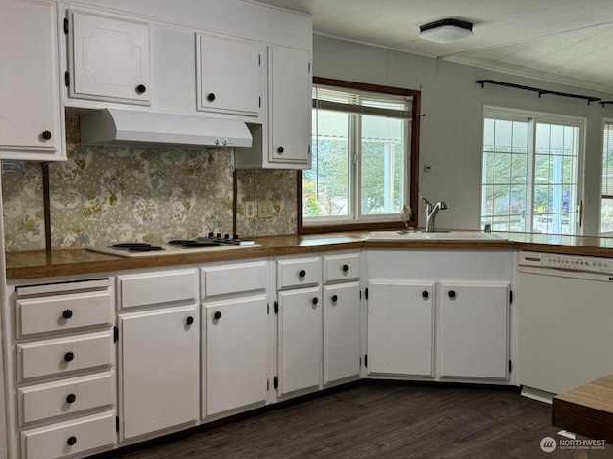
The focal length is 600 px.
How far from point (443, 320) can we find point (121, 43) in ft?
7.53

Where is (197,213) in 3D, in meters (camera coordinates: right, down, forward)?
(-0.62, -0.09, 3.42)

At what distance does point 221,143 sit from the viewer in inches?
119

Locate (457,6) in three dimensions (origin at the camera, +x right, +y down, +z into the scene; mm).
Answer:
(869, -1289, 3463)

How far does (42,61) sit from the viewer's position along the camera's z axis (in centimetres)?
256

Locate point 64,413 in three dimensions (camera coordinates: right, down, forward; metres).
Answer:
(-1.00, 0.76, 2.47)

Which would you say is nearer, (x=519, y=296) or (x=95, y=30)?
(x=95, y=30)

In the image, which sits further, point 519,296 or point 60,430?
point 519,296

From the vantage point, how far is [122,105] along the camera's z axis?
9.23 feet

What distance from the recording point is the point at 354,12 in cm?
355

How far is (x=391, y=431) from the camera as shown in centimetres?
297

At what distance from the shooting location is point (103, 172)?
305cm

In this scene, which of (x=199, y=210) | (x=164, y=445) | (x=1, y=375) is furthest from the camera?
(x=199, y=210)

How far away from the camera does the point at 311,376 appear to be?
3326 millimetres

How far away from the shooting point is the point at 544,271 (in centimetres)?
332

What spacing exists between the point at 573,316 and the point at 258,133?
1.99 m

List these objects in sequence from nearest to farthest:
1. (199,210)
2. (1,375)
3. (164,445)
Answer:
(1,375) → (164,445) → (199,210)

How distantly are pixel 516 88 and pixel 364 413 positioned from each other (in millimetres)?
3590

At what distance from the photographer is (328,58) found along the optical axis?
13.3ft

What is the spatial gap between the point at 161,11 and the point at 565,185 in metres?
4.77

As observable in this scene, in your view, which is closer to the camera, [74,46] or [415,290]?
[74,46]

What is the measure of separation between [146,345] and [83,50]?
1.35 meters

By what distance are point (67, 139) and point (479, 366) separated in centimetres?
257
